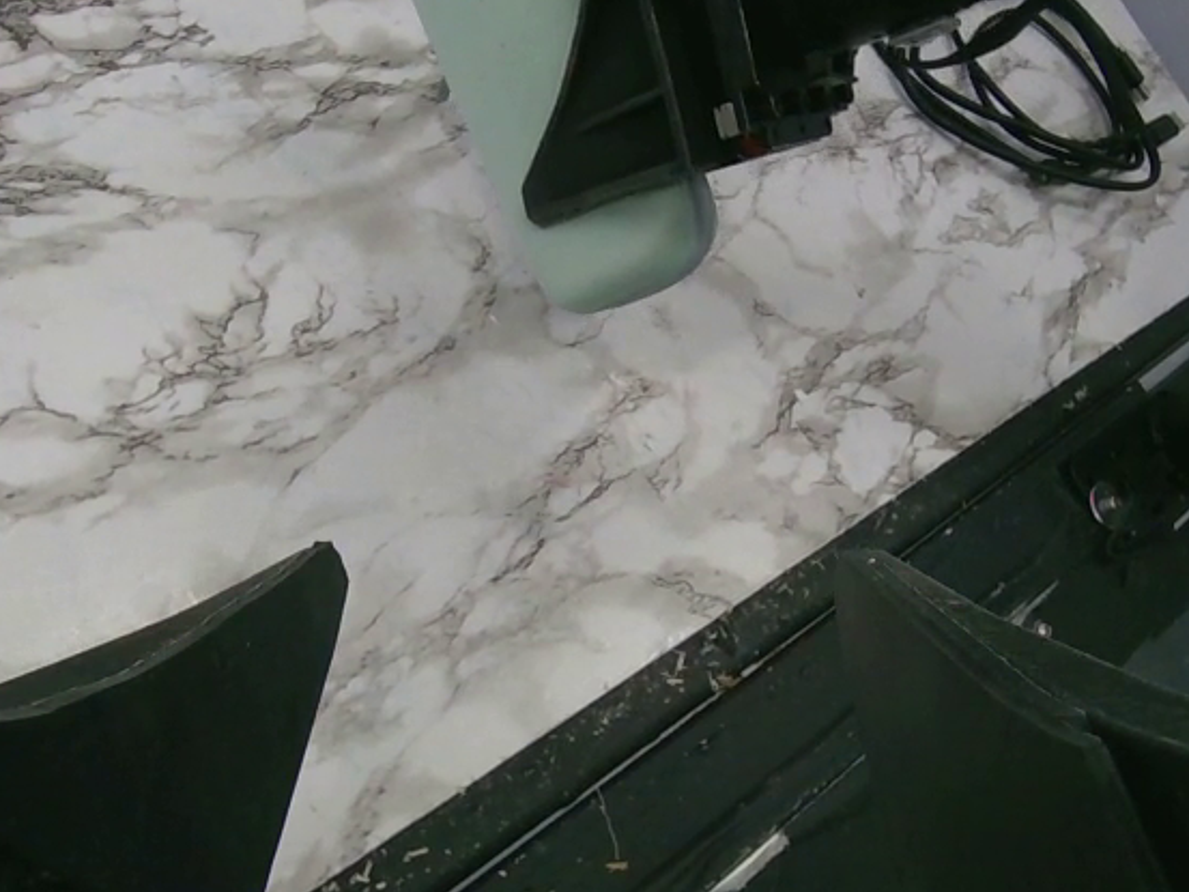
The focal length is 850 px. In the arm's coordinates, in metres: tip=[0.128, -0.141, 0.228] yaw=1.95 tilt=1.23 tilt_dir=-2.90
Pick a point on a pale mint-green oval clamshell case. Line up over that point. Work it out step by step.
Pale mint-green oval clamshell case: pixel (502, 132)
Going straight down, the gripper lands at: (426, 672)
Offset right in the picture ≈ -0.002 m
Offset up in the picture ≈ 0.182 m
Picture right, in the arm's axes = (cos(yaw), sin(yaw)) = (cos(1.95), sin(1.95)) = (-0.370, 0.929)
Picture up, in the arm's axes = (-sin(yaw), cos(yaw)) = (-0.929, -0.370)
Move = offset right × picture right + offset up × picture up = -0.002 × (-0.370, 0.929) + 0.182 × (-0.929, -0.370) = (-0.168, -0.069) m
Goal = tip + move = (0.128, -0.141) + (-0.168, -0.069) = (-0.040, -0.210) m
Length of the move = √((-0.168)² + (-0.069)²) = 0.182 m
Lined up before the move (within 0.02 m)? 0.182 ≥ 0.02, so no
